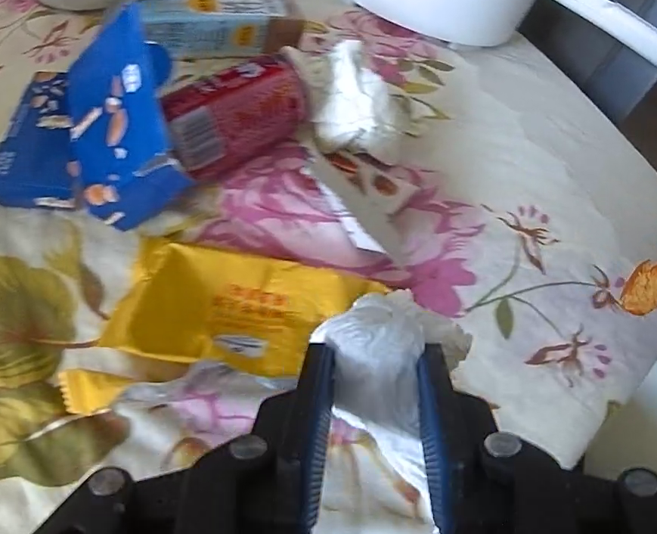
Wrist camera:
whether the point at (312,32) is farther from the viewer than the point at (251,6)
Yes
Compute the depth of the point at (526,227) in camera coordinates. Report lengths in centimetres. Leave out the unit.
29.2
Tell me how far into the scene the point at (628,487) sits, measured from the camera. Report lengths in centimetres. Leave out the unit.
6.1
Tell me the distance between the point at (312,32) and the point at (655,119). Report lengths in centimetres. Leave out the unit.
103.6
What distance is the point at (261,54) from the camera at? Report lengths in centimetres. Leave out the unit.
30.9
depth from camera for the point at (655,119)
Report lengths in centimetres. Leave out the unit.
92.5
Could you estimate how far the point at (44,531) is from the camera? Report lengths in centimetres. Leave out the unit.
5.6
